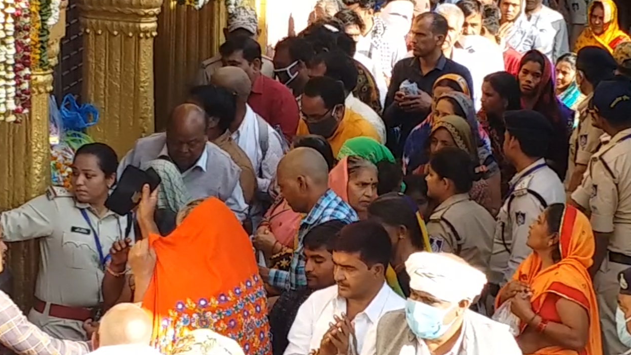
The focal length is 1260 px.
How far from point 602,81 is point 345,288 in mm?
2441

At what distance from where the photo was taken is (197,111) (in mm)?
6172

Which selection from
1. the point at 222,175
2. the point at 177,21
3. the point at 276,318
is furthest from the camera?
the point at 177,21

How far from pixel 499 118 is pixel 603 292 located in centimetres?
177

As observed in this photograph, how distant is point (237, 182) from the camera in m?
6.40

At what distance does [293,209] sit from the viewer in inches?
221

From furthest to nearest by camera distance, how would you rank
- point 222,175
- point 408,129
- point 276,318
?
point 408,129 > point 222,175 > point 276,318

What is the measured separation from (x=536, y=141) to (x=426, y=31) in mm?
2275

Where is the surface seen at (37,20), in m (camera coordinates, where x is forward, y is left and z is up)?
(5.51, 1.21, 0.68)

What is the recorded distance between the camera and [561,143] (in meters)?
7.12

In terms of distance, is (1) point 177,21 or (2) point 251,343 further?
(1) point 177,21

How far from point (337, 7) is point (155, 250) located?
6.25m

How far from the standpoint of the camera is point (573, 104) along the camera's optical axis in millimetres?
8608

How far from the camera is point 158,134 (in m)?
6.58

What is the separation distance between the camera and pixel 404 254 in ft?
16.9

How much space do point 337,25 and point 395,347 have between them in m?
6.15

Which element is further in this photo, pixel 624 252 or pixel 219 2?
pixel 219 2

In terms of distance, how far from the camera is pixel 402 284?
17.0 ft

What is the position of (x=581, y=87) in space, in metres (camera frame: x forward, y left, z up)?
(7.51, -1.58, 0.54)

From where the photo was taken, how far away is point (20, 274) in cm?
574

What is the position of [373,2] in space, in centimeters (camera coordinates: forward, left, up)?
(1154, -53, 159)

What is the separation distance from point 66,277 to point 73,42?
3.29 meters

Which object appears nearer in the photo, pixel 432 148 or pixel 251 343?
pixel 251 343
